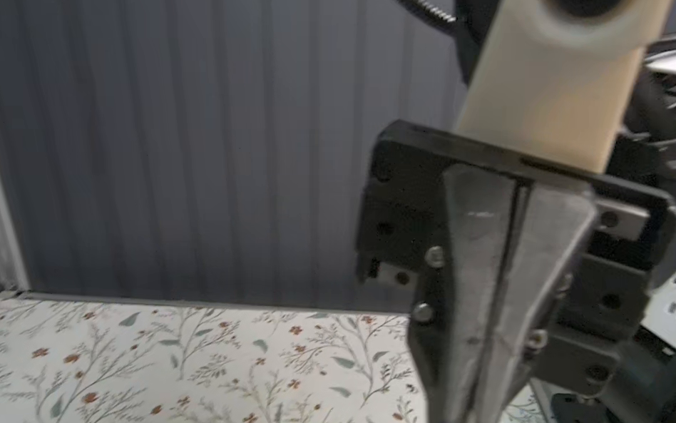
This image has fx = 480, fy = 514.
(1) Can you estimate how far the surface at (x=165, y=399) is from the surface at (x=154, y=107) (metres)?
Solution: Around 0.341 metres.
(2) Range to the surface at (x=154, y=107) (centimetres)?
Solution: That's 64.1 centimetres.
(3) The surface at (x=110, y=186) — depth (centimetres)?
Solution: About 68.6 centimetres.
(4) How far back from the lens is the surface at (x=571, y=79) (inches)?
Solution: The depth is 5.4 inches.
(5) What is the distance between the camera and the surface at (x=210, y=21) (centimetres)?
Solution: Looks like 59.8 centimetres.
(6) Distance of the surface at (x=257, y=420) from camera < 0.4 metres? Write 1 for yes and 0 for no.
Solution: 0
